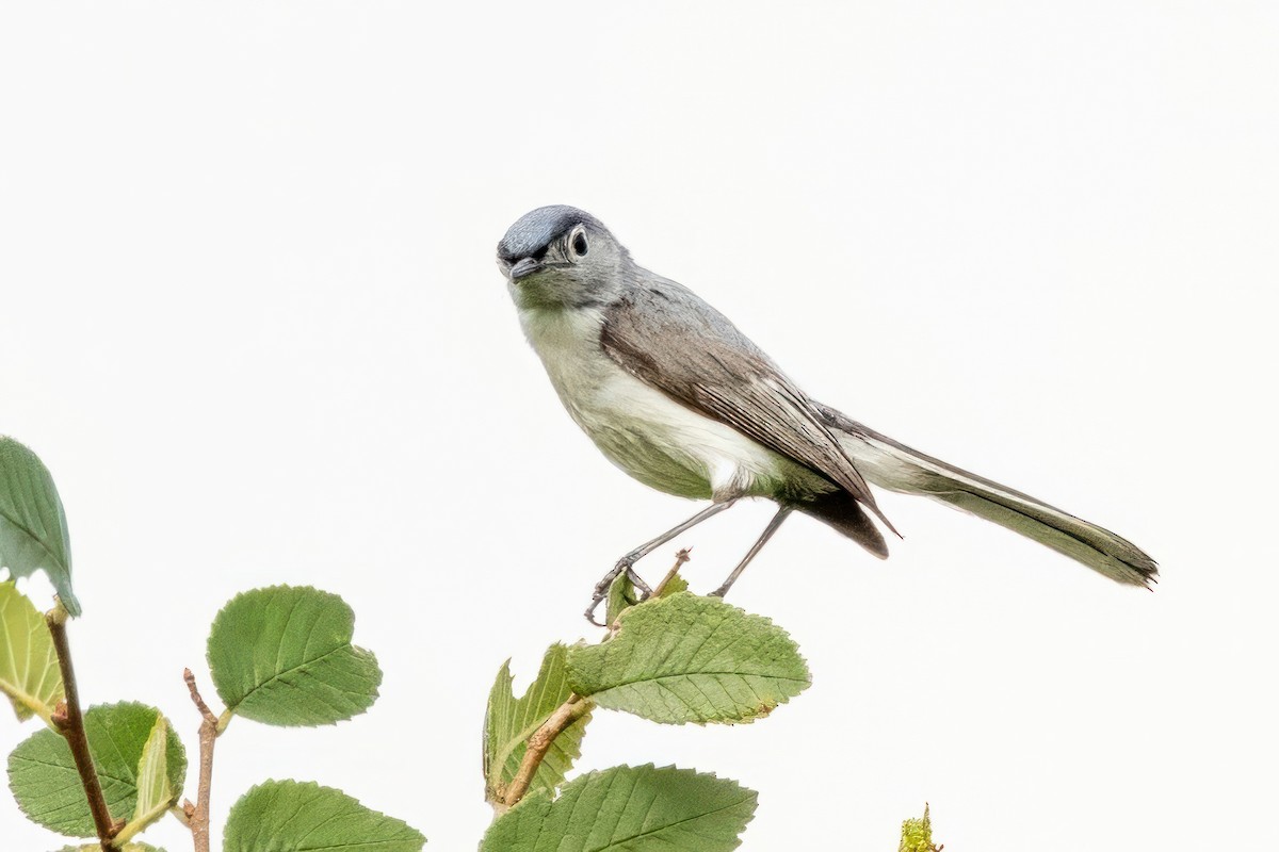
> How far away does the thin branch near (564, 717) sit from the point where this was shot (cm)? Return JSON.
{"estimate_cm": 22.6}
